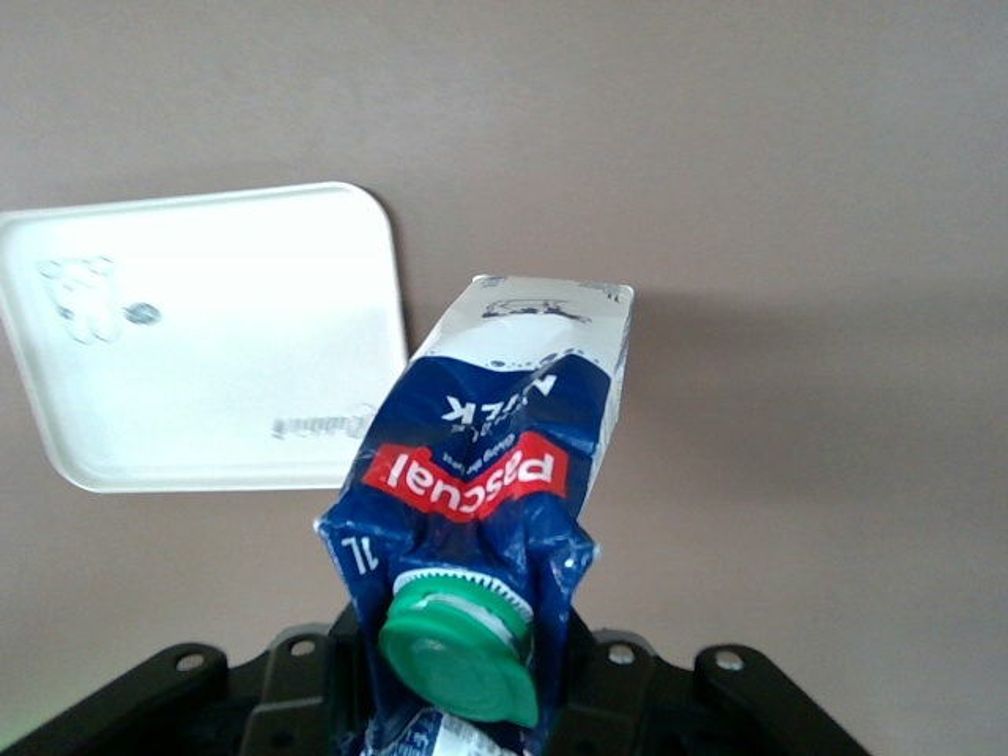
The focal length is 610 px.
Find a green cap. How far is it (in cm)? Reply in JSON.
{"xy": [452, 638], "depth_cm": 11.2}
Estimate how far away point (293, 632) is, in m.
0.123
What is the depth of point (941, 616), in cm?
44.5
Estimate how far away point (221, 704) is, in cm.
10.4
